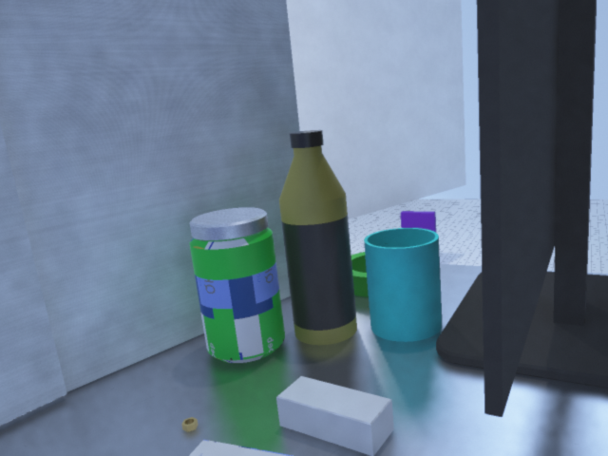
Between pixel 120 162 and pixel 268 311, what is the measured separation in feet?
0.599

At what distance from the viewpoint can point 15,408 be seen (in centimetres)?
41.3

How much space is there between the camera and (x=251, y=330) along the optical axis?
1.489 ft

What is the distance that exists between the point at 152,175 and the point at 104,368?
177 millimetres

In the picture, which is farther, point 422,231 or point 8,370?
point 422,231

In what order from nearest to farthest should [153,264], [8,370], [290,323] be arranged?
[8,370] < [153,264] < [290,323]

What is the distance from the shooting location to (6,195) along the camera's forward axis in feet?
1.292

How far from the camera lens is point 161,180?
0.483m

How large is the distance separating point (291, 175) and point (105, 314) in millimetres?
204

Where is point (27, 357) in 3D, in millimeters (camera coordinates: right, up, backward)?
(-216, -101, -415)

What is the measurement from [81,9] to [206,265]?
0.750 ft

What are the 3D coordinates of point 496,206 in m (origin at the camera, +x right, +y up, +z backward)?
(0.079, 0.009, -0.206)

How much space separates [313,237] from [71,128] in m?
0.217

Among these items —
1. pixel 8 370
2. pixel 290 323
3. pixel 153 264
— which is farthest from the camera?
pixel 290 323

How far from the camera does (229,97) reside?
52.0 centimetres

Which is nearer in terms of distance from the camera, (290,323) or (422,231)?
(422,231)

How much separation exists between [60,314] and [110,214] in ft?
0.303

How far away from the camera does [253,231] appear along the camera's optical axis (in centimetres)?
44.3

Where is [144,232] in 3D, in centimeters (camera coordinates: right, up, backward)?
(-14.5, -0.4, -47.8)

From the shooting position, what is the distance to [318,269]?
462 mm

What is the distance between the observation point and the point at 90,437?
38.4 cm

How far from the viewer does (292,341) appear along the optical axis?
495 millimetres
